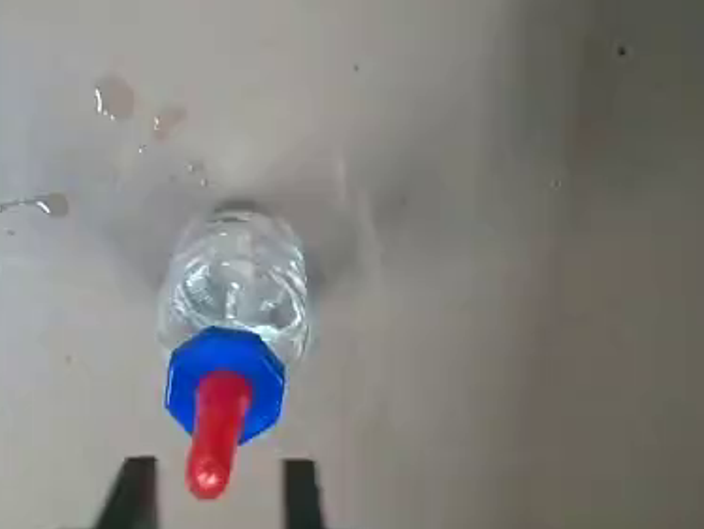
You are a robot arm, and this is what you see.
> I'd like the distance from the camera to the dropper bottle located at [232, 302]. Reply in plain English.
The distance from the camera to the dropper bottle located at [232, 302] is 23 centimetres.
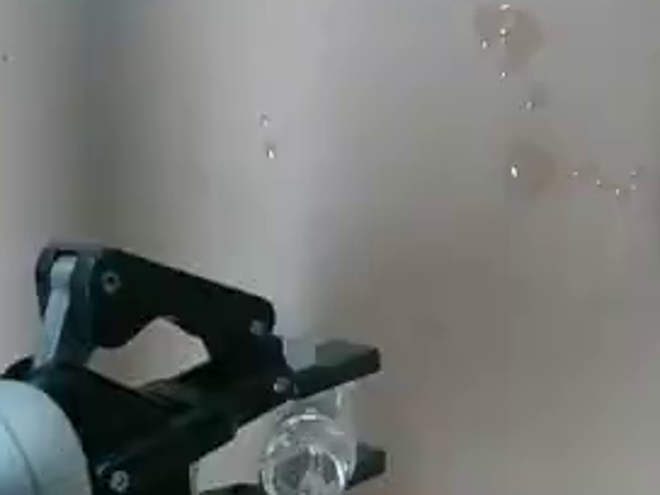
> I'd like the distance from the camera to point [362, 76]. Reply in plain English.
The distance from the camera to point [362, 76] is 44 centimetres.
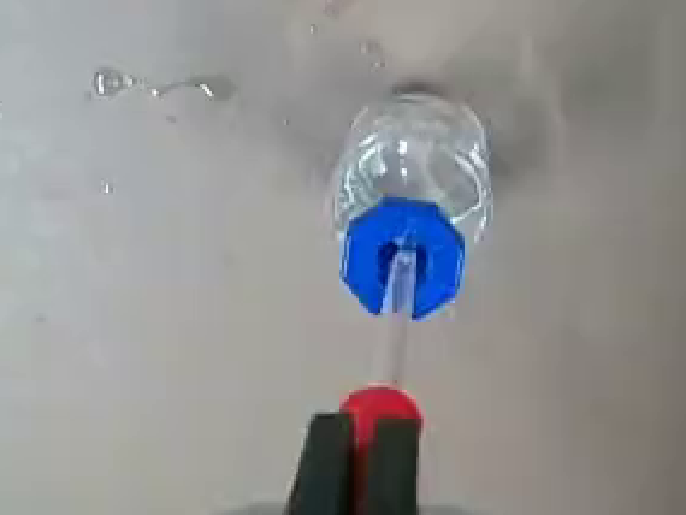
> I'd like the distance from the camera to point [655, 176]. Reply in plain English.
The distance from the camera to point [655, 176] is 36 centimetres.
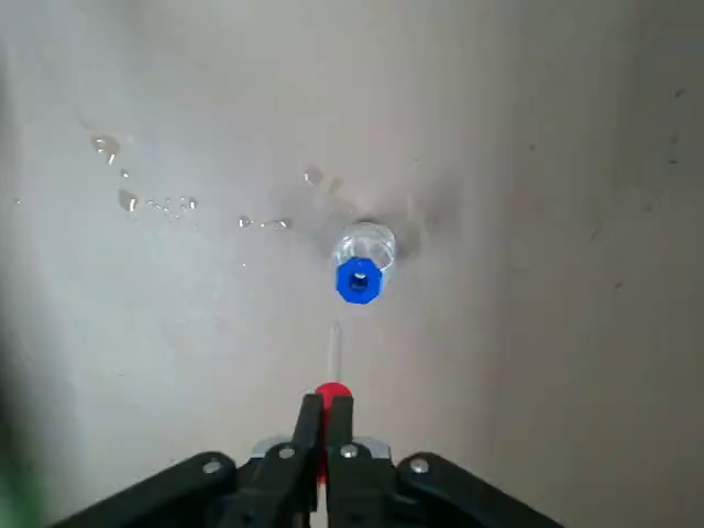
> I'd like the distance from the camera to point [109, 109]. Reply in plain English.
The distance from the camera to point [109, 109] is 41 centimetres.
